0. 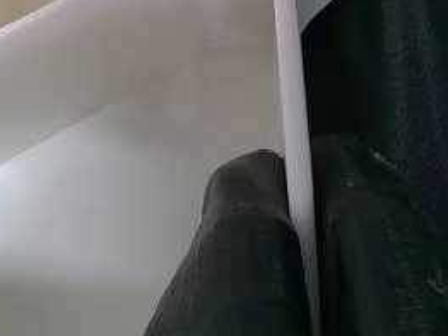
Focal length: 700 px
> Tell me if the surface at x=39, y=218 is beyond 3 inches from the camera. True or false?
True.
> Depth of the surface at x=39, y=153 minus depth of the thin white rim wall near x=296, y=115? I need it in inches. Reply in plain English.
Just about 1.9 inches.
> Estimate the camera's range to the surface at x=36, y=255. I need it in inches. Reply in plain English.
5.1 inches.
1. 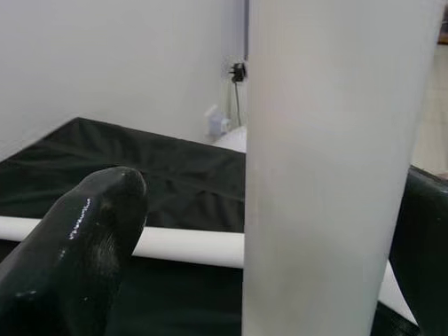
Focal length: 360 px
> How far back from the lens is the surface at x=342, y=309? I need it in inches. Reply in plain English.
It's 3.1 inches away.
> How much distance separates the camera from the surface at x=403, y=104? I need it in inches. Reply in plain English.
About 2.4 inches.
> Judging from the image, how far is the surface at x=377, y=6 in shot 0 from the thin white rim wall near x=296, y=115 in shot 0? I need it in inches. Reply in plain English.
Roughly 1.7 inches in a straight line.
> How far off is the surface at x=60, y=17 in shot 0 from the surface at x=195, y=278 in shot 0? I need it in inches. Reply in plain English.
Best guess: 2.1 inches.
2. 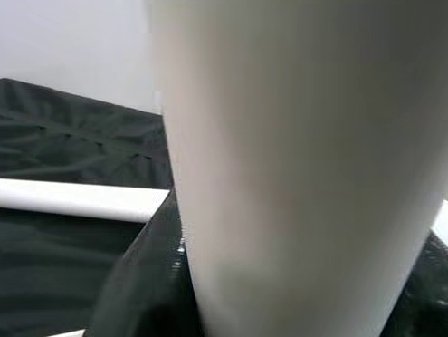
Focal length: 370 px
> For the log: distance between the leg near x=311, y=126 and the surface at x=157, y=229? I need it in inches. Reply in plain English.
Approximately 1.5 inches.
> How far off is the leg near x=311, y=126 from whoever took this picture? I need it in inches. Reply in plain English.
Around 1.7 inches.
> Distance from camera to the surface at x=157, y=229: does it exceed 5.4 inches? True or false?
False.
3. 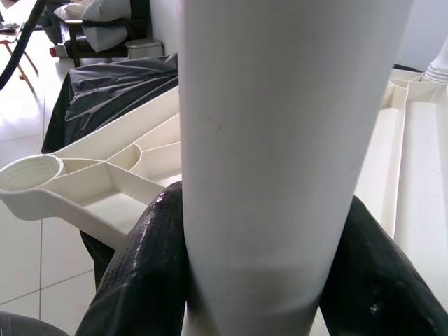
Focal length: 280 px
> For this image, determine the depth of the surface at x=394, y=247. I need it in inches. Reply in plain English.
About 2.4 inches.
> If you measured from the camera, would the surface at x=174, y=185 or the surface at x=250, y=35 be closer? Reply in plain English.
Pretty sure it's the surface at x=250, y=35.
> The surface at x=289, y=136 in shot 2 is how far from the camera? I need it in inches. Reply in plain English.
Maybe 1.7 inches.
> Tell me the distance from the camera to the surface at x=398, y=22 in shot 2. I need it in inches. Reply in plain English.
About 1.4 inches from the camera.
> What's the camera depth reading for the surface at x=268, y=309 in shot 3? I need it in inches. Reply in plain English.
About 2.4 inches from the camera.
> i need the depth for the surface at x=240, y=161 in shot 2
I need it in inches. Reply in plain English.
About 1.9 inches.
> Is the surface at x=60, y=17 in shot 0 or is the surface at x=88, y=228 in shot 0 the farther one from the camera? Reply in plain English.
It's the surface at x=88, y=228 in shot 0.
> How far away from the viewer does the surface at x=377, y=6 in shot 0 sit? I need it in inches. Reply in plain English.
That's 4.7 inches.
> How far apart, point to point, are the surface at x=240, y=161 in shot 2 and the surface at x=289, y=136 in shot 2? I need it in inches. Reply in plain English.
My estimate is 0.3 inches.
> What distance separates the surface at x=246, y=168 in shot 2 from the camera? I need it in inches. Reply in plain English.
Looks like 1.9 inches.
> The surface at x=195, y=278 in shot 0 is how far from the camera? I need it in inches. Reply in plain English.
2.6 inches or so.
